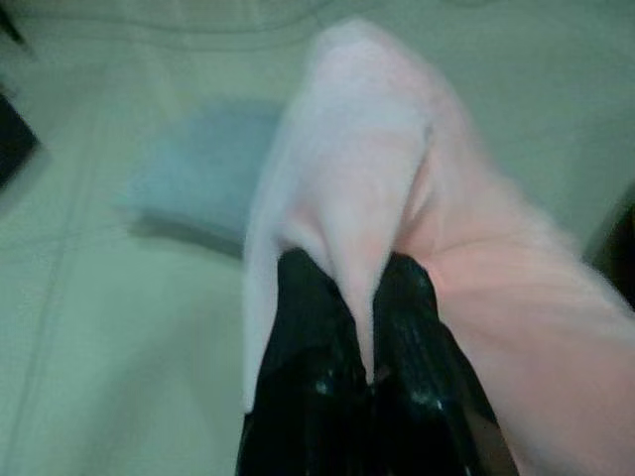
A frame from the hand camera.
**Question:** Depth estimate for the pink pillow at x=398, y=187, please. No need to be exact. Tell me briefly.
**Answer:** That's 8 cm.

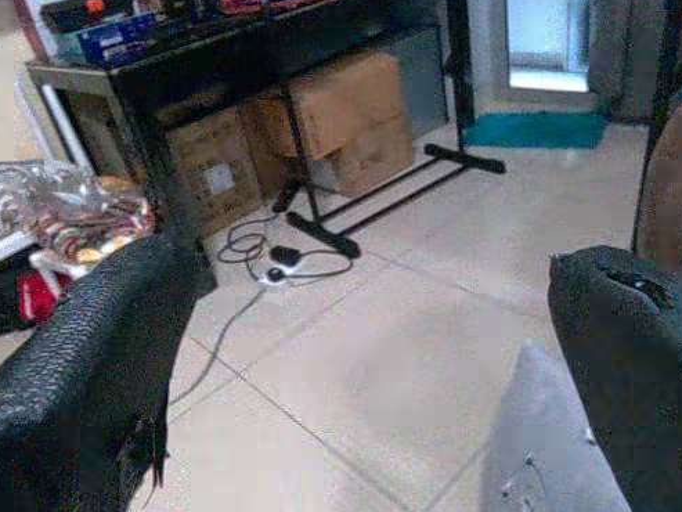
**Question:** Depth estimate for the grey pillow at x=545, y=478, please. No need to be exact. Tell me briefly.
**Answer:** That's 64 cm.

